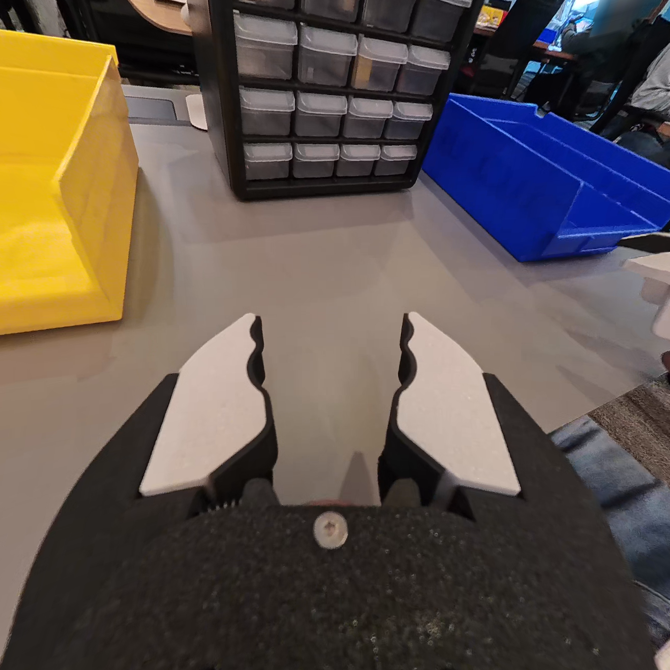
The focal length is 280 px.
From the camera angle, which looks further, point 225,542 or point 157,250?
point 157,250

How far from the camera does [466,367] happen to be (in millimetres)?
92

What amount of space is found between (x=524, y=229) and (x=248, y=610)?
42.0cm

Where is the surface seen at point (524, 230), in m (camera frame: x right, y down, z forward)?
(0.230, -0.127, 0.341)

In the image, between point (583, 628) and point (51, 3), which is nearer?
point (583, 628)

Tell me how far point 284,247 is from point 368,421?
0.661 feet

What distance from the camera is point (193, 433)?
0.231 feet

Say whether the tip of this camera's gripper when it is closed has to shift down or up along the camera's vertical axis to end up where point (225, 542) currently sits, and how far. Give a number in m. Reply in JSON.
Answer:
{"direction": "down", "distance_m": 0.045}

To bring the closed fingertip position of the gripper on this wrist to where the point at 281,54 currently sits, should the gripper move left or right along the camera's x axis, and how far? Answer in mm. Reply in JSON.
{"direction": "left", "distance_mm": 48}

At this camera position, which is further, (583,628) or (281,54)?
(281,54)

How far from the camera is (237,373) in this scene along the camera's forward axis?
9.0 cm

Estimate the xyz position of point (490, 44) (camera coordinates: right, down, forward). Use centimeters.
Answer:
(113.6, -213.1, 205.9)

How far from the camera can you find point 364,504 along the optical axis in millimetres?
165

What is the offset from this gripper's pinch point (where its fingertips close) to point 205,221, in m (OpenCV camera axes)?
(-0.139, -0.113, 0.161)

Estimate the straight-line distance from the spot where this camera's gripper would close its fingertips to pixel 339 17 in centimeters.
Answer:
29.9

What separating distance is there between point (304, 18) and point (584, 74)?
3.737 m

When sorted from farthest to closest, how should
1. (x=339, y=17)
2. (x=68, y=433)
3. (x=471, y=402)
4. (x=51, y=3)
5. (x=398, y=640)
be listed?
1. (x=51, y=3)
2. (x=339, y=17)
3. (x=68, y=433)
4. (x=471, y=402)
5. (x=398, y=640)

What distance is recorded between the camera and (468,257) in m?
0.346

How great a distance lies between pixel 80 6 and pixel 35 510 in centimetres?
197.5

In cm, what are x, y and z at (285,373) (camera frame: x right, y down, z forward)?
(-3.6, 2.9, 20.9)

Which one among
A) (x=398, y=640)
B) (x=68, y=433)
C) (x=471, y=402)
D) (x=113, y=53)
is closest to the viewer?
(x=398, y=640)

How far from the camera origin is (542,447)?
67 mm

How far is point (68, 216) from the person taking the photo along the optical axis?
0.141m

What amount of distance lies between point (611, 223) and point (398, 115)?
0.354m

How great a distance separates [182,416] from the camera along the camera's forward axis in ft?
0.245

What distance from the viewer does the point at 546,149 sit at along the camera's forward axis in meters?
0.476

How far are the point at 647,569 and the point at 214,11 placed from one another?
0.529 m
